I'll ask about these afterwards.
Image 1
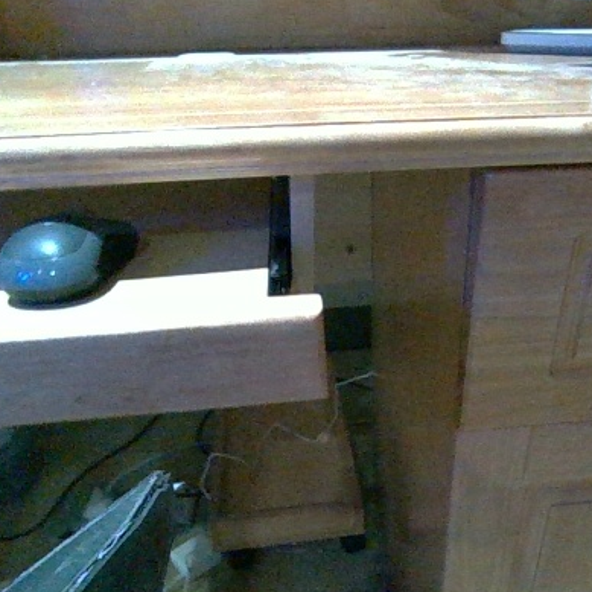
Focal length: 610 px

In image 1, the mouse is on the left.
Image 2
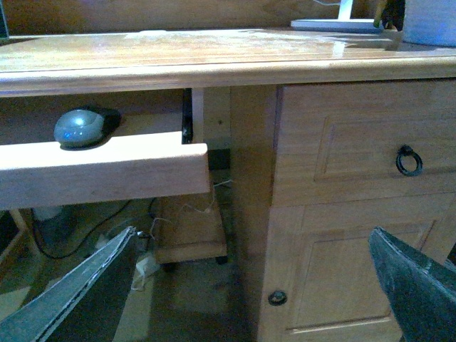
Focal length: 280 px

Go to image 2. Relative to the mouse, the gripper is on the right.
